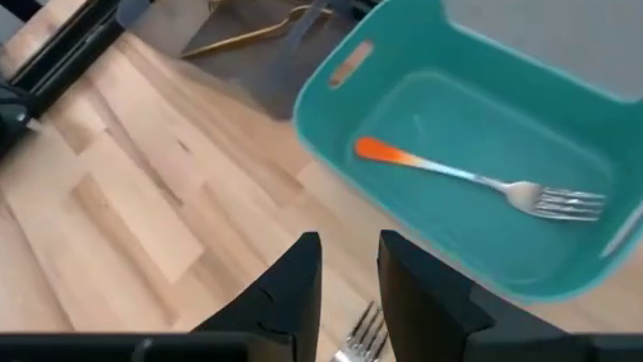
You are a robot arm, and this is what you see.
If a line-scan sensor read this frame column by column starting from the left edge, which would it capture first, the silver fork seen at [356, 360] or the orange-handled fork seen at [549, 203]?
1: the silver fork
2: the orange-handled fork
1
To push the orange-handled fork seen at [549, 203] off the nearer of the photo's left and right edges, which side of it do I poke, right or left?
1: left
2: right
1
